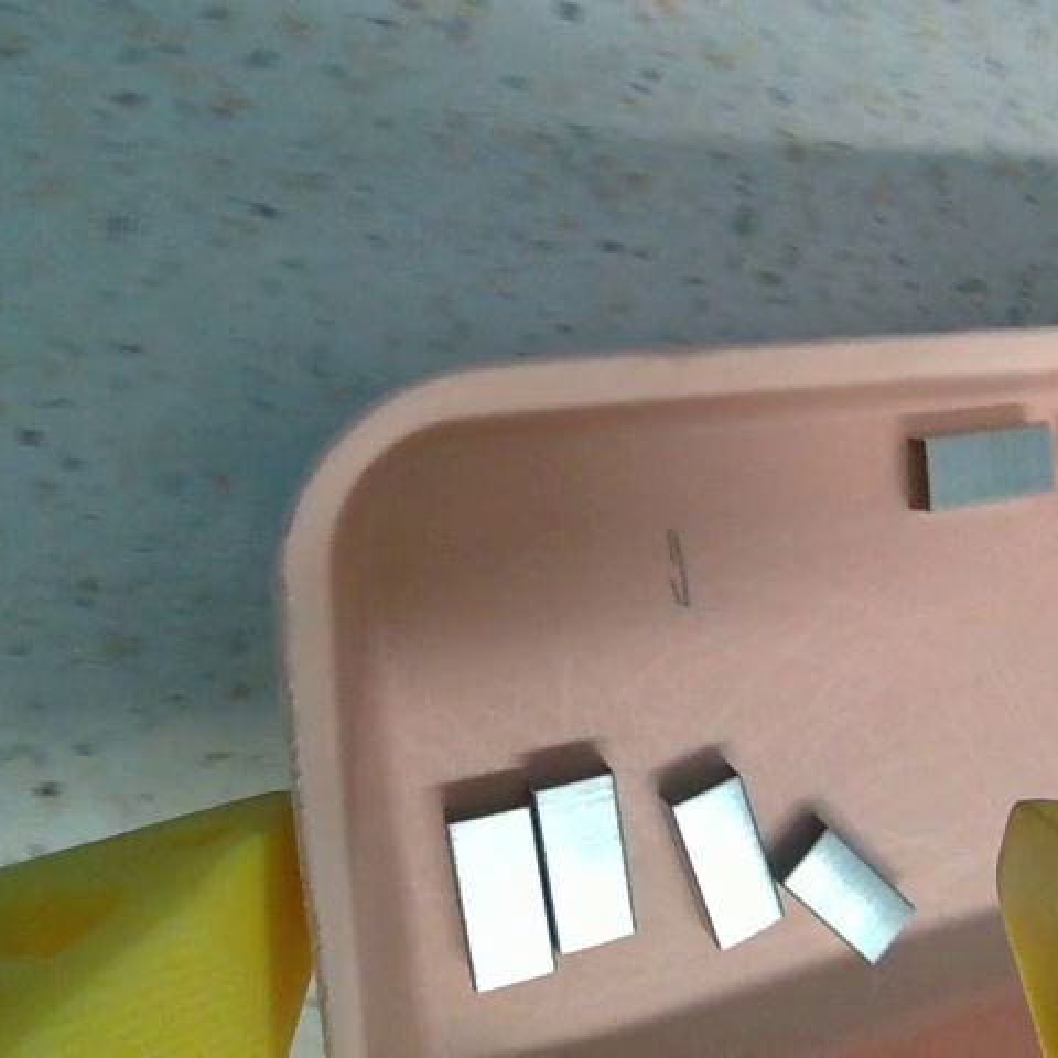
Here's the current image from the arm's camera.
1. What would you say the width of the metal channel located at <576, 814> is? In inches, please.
Somewhere near 0.5 inches.
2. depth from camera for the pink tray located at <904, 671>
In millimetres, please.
148 millimetres from the camera.
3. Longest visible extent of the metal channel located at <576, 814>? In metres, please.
close to 0.026 metres
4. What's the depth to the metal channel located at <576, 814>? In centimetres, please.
The metal channel located at <576, 814> sits about 12.6 centimetres away.
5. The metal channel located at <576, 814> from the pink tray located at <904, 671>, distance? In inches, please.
2.4 inches
